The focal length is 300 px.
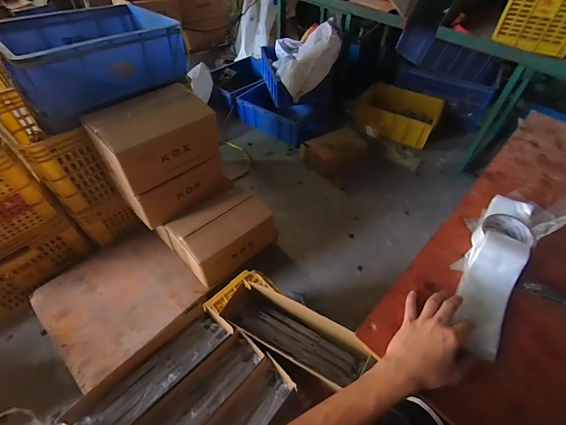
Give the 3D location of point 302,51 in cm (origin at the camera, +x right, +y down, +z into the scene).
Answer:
(11.3, -92.8, 172.0)

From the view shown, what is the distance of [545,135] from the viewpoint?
799mm

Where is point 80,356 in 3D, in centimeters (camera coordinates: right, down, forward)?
(-63.5, 45.2, 93.2)

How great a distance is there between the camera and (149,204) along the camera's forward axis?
980mm

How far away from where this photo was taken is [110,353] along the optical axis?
0.958m

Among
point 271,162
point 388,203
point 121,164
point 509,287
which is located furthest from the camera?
point 271,162

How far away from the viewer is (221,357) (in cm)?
65.5

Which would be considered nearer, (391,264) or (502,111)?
(391,264)

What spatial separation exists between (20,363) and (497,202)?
1.502 m

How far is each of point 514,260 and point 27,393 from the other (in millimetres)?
1419

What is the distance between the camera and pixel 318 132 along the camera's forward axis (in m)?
1.908

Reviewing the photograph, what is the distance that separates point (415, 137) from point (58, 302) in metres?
1.913

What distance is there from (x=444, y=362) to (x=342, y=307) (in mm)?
839

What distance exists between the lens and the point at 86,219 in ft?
3.658

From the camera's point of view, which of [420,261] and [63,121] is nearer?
[420,261]

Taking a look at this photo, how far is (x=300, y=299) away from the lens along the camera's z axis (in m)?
1.213

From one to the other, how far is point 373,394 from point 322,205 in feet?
3.875

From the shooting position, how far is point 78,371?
0.908 meters

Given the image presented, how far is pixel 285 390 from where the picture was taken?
59.4cm

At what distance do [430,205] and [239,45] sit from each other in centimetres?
181.8

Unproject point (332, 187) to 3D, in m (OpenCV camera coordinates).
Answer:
(0.272, -0.136, 1.631)

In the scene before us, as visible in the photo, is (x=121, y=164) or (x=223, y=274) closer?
(x=121, y=164)

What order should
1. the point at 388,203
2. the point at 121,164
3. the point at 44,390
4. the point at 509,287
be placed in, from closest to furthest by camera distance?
the point at 509,287, the point at 121,164, the point at 44,390, the point at 388,203
